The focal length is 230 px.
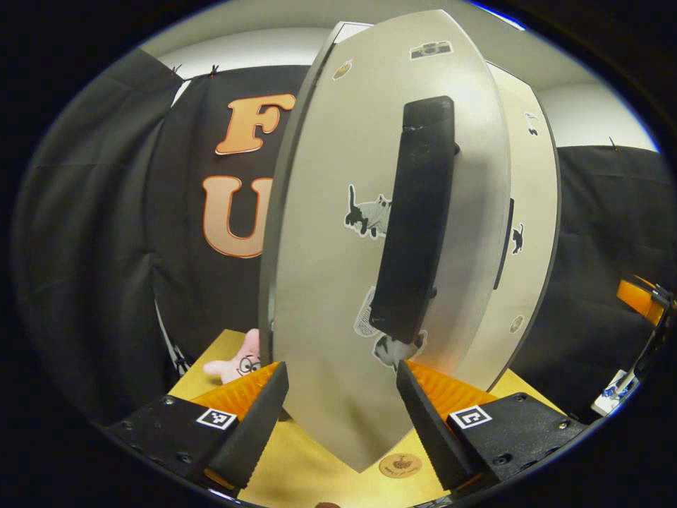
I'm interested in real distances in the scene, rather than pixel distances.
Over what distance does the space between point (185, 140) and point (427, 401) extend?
1058mm

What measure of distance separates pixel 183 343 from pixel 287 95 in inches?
48.02

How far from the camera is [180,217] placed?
0.680 meters

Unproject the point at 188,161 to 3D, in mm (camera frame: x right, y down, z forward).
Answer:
(-575, -399, 655)

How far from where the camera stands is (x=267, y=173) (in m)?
0.684

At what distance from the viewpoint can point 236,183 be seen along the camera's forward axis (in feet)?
2.237

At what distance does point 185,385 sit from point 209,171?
76.9 cm

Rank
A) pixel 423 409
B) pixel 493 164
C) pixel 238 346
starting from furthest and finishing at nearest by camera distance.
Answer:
pixel 238 346, pixel 493 164, pixel 423 409

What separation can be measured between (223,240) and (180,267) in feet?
0.752

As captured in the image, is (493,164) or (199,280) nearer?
(493,164)

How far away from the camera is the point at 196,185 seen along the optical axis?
26.40 inches

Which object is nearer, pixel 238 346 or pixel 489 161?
pixel 489 161

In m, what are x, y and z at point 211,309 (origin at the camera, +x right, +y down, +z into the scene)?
(-0.487, 0.237, 0.740)

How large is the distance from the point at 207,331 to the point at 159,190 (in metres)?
0.672

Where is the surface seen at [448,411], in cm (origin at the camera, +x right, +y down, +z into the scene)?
(5.1, 8.4, 7.2)

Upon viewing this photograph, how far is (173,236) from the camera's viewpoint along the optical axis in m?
0.685

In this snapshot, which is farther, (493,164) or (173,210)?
(173,210)

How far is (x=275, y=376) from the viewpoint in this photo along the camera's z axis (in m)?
0.120

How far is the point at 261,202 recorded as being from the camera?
697 mm

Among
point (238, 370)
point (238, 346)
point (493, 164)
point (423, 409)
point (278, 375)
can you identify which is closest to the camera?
point (423, 409)

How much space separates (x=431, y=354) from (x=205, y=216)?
805 millimetres

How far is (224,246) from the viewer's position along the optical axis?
711 mm

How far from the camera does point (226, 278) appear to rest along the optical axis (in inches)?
28.63
